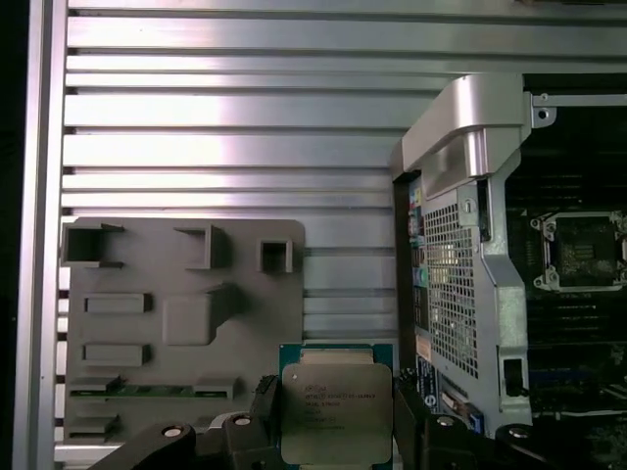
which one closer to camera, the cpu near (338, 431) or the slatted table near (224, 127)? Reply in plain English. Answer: Closer: the cpu
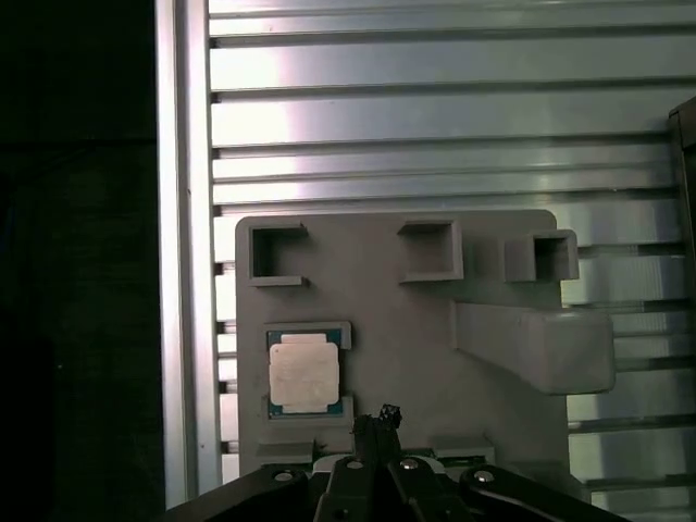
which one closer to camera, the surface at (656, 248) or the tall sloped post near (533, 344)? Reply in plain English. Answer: Closer: the tall sloped post near (533, 344)
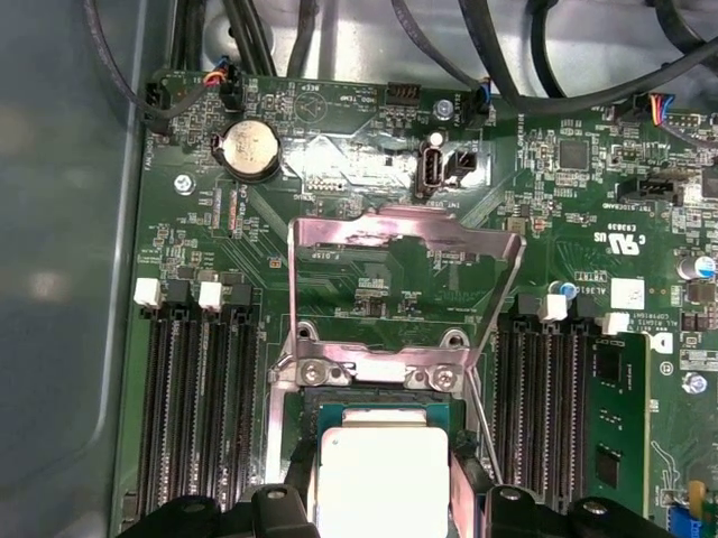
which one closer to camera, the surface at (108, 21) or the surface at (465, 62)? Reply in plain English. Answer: Closer: the surface at (108, 21)
